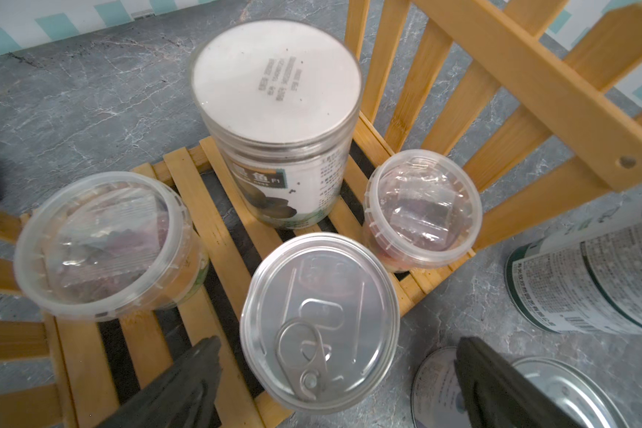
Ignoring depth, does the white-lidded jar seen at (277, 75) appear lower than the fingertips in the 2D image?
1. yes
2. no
2
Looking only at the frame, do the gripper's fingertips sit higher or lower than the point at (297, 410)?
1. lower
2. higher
2
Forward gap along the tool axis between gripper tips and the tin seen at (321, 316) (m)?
0.023 m
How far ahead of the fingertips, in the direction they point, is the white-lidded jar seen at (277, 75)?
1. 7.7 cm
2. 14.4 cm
1
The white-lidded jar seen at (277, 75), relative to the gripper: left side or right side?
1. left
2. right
1
